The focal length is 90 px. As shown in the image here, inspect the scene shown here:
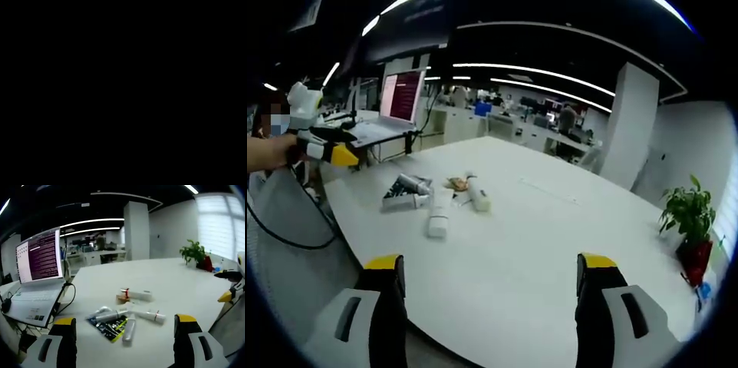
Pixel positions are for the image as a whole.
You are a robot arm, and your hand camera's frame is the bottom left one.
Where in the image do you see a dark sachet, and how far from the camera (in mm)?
[109, 328], 269 mm

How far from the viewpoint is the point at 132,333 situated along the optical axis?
0.770ft

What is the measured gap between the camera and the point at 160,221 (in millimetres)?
2895

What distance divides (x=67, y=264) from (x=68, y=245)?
156.57 inches

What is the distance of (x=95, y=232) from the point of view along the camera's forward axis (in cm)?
524.7

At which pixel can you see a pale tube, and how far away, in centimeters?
[129,329], 23.7 centimeters

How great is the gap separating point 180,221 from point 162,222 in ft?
2.912

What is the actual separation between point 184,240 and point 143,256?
1.642 meters

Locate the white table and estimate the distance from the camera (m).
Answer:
(169, 280), 0.595 m

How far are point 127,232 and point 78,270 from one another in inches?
85.06

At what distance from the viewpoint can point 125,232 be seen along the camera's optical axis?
310.0 cm

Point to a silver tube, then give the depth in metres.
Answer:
[108,317], 0.294 metres

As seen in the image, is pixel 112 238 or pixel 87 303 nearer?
pixel 87 303

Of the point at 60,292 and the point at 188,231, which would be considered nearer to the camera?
the point at 60,292

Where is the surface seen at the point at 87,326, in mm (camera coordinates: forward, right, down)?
(280, -130, 187)

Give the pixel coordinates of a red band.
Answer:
[155, 315]

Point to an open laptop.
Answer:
(36,274)

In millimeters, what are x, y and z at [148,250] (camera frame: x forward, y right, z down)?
(3132, 966, -969)

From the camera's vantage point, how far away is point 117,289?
1.760 feet

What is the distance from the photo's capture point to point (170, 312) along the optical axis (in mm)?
314

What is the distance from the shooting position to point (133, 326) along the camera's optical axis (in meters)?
0.253

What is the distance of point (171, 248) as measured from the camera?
2768 millimetres

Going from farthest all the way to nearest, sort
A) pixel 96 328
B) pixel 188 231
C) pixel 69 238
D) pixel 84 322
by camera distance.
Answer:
pixel 69 238
pixel 188 231
pixel 84 322
pixel 96 328
